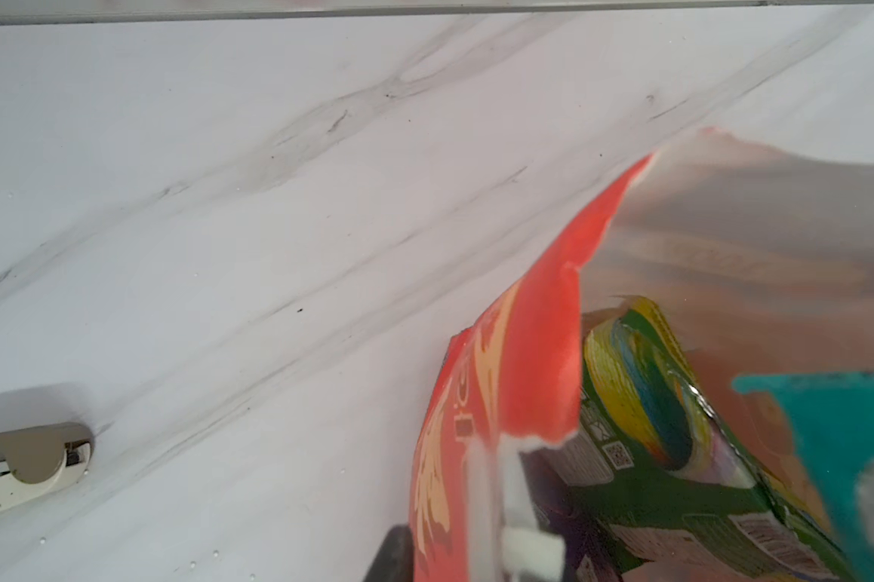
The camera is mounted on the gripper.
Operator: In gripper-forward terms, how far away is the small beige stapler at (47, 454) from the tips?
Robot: 129 mm
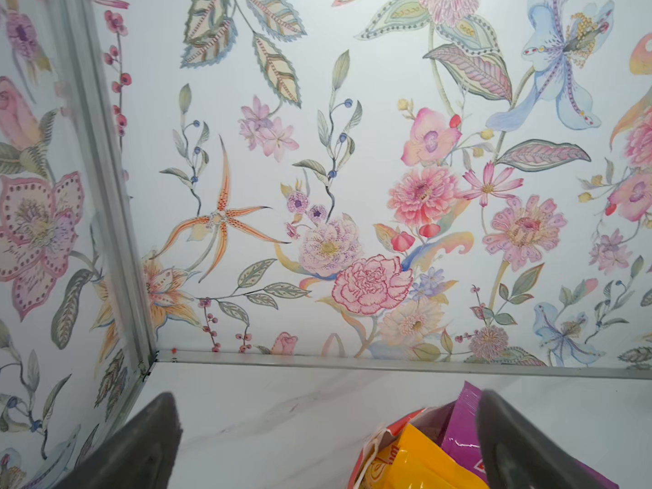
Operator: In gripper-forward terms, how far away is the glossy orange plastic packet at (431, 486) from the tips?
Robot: 54 mm
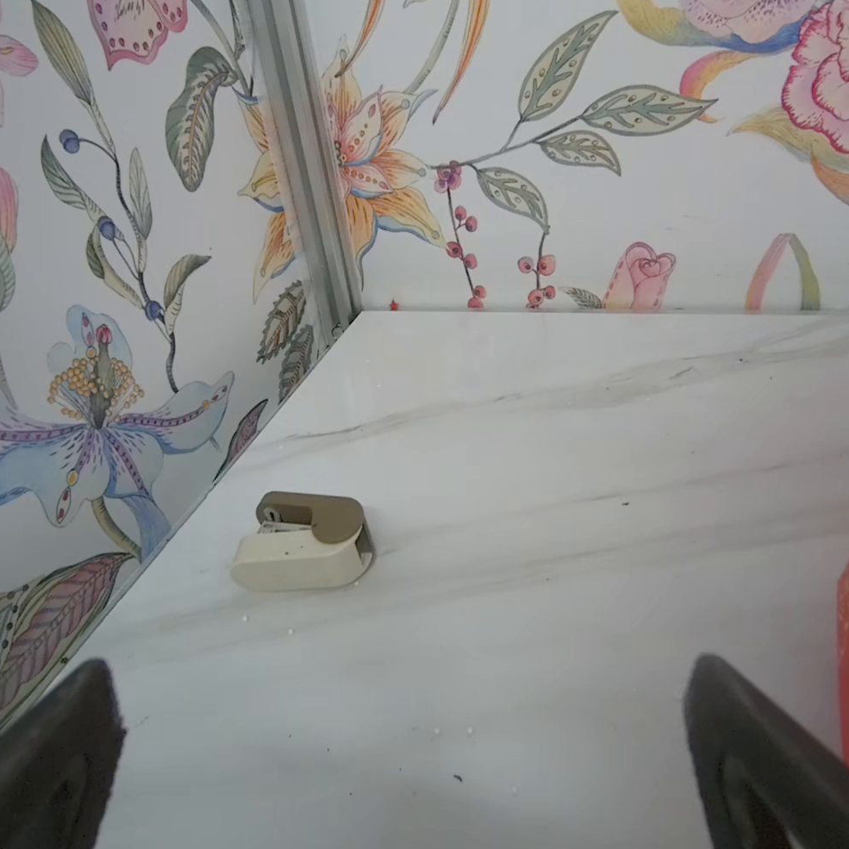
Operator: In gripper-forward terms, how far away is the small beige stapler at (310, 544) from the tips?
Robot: 145 mm
